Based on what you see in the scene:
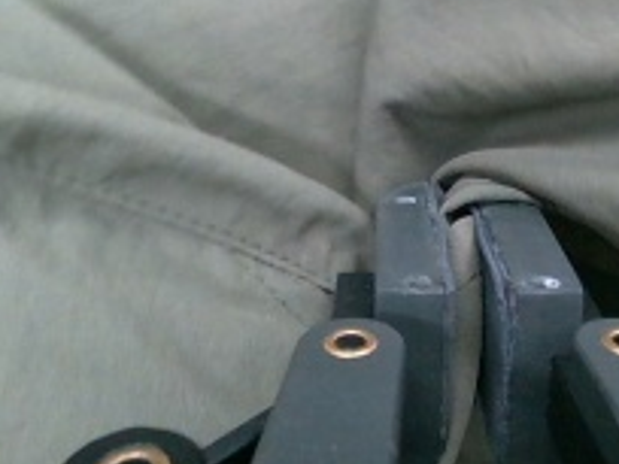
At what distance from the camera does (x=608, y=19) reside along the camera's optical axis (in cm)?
11.1

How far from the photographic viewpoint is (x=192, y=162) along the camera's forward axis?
0.376 ft

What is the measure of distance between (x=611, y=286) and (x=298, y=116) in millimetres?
65

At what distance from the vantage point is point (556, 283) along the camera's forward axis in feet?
0.243

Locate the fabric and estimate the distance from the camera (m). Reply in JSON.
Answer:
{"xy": [468, 201], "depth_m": 0.096}

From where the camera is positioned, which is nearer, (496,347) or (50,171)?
(496,347)

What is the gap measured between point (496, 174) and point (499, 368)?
3.5 cm

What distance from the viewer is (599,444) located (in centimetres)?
6.0

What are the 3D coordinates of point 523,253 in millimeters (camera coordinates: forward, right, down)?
(81, 27, 3)

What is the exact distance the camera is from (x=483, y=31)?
0.114 m

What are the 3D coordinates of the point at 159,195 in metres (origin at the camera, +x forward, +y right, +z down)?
(0.119, -0.026, -0.007)

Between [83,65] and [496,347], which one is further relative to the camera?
[83,65]

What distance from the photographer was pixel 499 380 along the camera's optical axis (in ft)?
0.255

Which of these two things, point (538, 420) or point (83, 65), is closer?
point (538, 420)

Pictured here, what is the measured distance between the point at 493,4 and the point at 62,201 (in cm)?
8.7

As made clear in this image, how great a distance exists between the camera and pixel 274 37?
13.7 cm

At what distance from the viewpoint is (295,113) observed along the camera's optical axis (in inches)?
5.09
